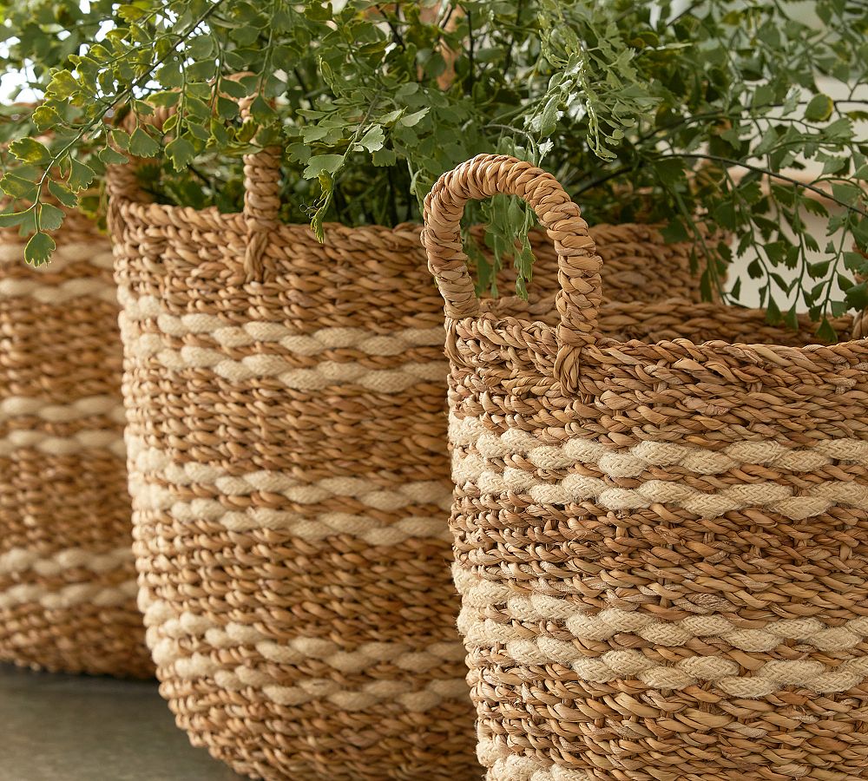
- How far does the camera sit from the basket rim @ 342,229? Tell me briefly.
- 1.079 m.
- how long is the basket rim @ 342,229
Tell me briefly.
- 0.400 m end to end.
